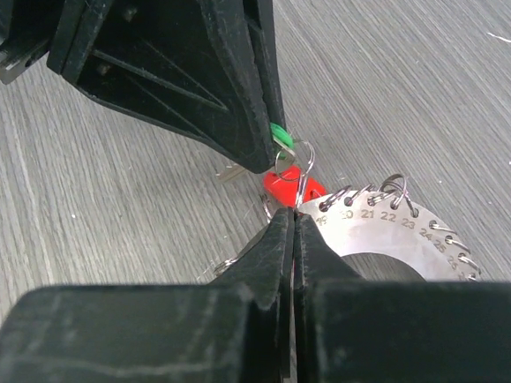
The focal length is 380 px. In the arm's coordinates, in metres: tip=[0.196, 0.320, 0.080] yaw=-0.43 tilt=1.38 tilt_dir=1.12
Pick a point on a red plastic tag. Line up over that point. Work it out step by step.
Red plastic tag: at (281, 188)
Where the gripper would land: (282, 267)
Gap right in the image ~ -0.002 m
Gap up in the image ~ 0.039 m
Image right, in the arm's axes = (cos(yaw), sin(yaw)) = (cos(-0.43), sin(-0.43)) = (0.909, -0.417)
Image up, in the arm's axes = (-sin(yaw), cos(yaw)) = (0.417, 0.909)
Move = gap right * image right + gap up * image up = -0.002 * (0.909, -0.417) + 0.039 * (0.417, 0.909) = (0.014, 0.036) m
Goal = tip + move = (0.196, 0.320) + (0.014, 0.036) = (0.210, 0.356) m
Length of the move = sqrt(0.014**2 + 0.036**2) = 0.039 m
Lined up before moving (within 0.02 m)? 0.039 >= 0.02, so no
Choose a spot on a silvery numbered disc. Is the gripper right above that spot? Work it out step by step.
Silvery numbered disc: at (370, 223)
Where the gripper would land: (282, 267)
Gap right in the image ~ 0.036 m
Gap up in the image ~ 0.006 m
Image right, in the arm's axes = (cos(yaw), sin(yaw)) = (cos(-0.43), sin(-0.43)) = (0.909, -0.417)
Image up, in the arm's axes = (-sin(yaw), cos(yaw)) = (0.417, 0.909)
Move = gap right * image right + gap up * image up = 0.036 * (0.909, -0.417) + 0.006 * (0.417, 0.909) = (0.035, -0.010) m
Goal = tip + move = (0.196, 0.320) + (0.035, -0.010) = (0.231, 0.310) m
Length of the move = sqrt(0.035**2 + (-0.010)**2) = 0.036 m
Lined up (within 0.02 m)? 0.036 >= 0.02, so no
